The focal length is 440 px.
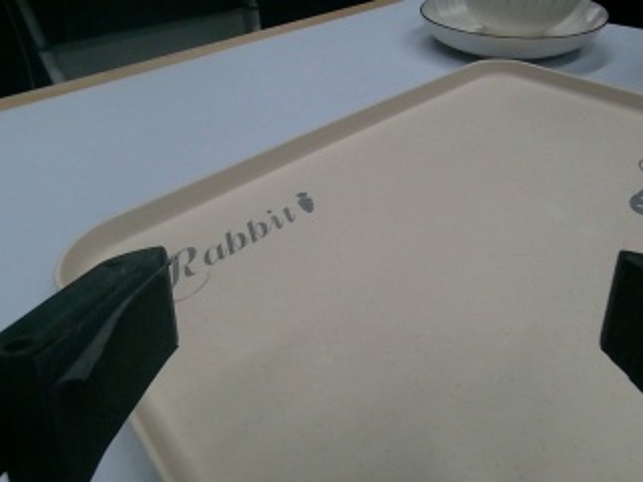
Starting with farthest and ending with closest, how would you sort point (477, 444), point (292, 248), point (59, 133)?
point (59, 133)
point (292, 248)
point (477, 444)

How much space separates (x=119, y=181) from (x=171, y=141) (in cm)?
5.8

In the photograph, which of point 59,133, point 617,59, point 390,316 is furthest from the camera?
point 617,59

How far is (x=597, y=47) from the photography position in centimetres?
47.4

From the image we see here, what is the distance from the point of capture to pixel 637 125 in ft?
1.071

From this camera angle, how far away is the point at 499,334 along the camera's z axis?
0.189 metres

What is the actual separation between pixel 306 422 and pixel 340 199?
0.473 ft

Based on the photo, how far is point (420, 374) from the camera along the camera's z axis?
0.177 m

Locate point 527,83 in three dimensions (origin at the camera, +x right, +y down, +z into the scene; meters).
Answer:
(0.192, -0.147, 0.395)

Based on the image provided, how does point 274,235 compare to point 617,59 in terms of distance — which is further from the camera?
point 617,59

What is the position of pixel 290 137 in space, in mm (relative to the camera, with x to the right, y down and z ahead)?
(-24, -80, 338)

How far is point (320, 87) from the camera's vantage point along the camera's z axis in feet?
1.356

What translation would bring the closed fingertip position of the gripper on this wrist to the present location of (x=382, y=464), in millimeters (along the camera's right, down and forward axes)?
(6, 71, 39)

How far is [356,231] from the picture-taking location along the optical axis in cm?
24.8

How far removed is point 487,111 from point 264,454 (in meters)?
0.315

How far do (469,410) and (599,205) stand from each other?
167 millimetres

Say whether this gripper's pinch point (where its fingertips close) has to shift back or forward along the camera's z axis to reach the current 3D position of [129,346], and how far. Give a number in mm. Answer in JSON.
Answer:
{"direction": "back", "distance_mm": 43}

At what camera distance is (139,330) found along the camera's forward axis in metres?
0.073

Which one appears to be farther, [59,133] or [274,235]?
[59,133]

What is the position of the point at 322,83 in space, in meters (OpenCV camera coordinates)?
(0.001, -0.151, 0.419)

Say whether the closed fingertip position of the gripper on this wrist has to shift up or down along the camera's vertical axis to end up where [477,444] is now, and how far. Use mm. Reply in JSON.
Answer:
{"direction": "down", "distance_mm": 66}

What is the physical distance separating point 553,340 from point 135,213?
22.7cm

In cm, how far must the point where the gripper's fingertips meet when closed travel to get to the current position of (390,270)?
11.3

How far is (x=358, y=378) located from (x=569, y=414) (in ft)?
0.267

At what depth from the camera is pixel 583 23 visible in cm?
45.4

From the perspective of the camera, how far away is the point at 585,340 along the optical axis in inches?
7.23

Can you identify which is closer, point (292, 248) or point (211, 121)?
point (292, 248)
